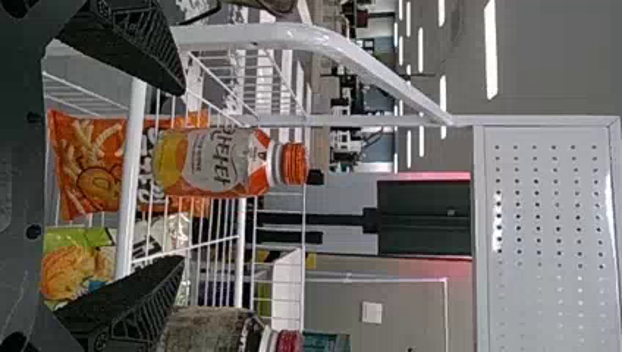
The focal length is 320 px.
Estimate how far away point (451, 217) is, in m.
1.34
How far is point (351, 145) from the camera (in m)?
7.62
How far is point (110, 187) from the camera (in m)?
0.46
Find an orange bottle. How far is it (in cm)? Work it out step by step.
Position in the image: (223, 162)
Endpoints: (153, 162), (307, 162)
Size in the image = 307 − 153 = 154 px
Physical size ≈ 13.0 cm
Depth = focal length × physical size ÷ size in the image = 320 × 13.0 ÷ 154 = 27.0 cm
